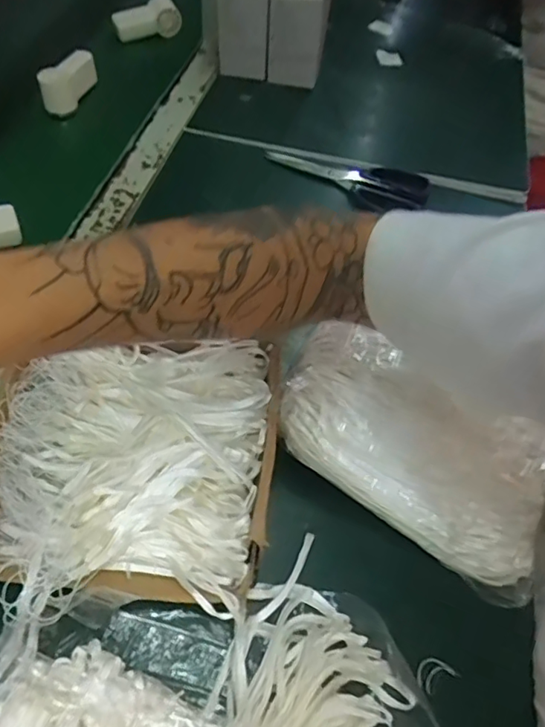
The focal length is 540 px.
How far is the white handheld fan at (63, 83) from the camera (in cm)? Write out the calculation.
Opposite edges: (42, 99), (96, 69)
Actual span ≈ 7.7 cm
Apparent span = √((96 − 42)² + (99 − 69)²) = 62 px
Depth = focal length × actual span / apparent span = 540 × 7.7 / 62 = 67.1 cm
